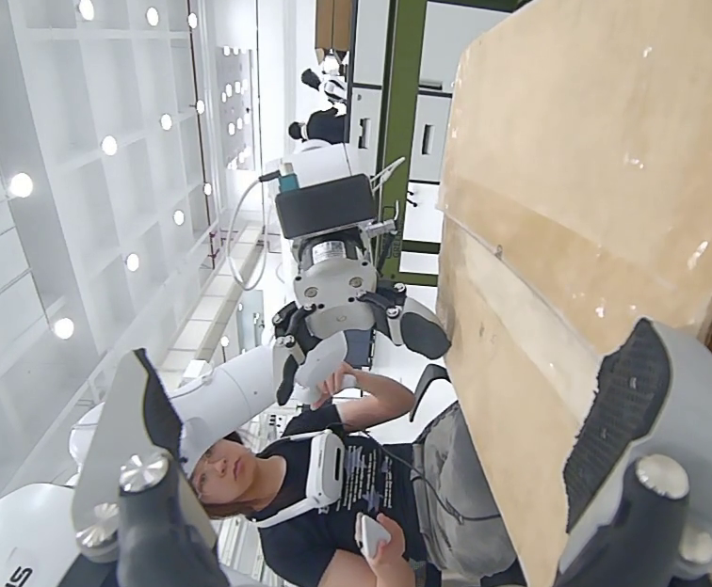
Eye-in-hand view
Q: So how much further back is the spot at pixel (236,149) than the spot at pixel (318,168), then?
A: 683.7 cm
Q: How far does the camera sit from the spot at pixel (601,515)?
A: 6.6 cm
Q: what is distance of the spot at pixel (88,173) to the camera
A: 529.6 cm
Q: Tell me which of the spot at pixel (240,183) and the spot at pixel (136,446) sits nearer to the lens.
A: the spot at pixel (136,446)
Q: Give the 3D distance separating the spot at pixel (564,424) and the spot at pixel (318,168).
A: 25.2 cm
Q: For this image, determine the depth of the spot at pixel (564,424).
A: 14.7 cm
